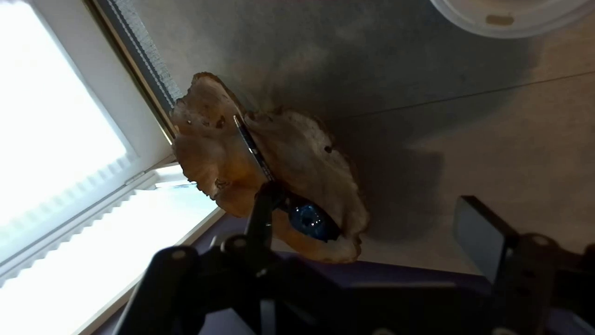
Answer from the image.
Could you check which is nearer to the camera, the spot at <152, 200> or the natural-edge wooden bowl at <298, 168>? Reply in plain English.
The natural-edge wooden bowl at <298, 168>.

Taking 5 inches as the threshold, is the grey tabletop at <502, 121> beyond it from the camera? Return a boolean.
true

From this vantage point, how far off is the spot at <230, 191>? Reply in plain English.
Close to 20.0 inches.

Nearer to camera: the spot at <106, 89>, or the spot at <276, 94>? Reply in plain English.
the spot at <276, 94>

